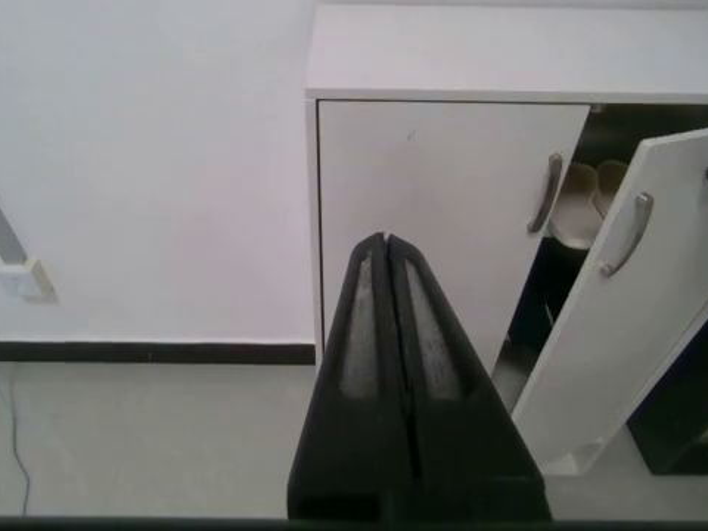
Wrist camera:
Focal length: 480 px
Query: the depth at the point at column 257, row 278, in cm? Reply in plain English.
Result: 100.2 cm.
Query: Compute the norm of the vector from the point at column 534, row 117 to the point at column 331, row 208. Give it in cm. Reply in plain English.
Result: Somewhere around 22.1 cm.
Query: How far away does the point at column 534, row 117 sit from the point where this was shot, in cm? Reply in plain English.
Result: Depth: 46.6 cm.
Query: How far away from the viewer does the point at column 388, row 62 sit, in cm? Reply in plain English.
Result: I'd estimate 48.3 cm.
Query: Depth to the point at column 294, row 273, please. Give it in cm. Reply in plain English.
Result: It's 99.4 cm away.
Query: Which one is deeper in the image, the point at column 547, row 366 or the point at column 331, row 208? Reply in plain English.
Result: The point at column 547, row 366, by depth.
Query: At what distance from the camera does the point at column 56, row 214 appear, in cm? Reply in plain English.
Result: The depth is 87.9 cm.
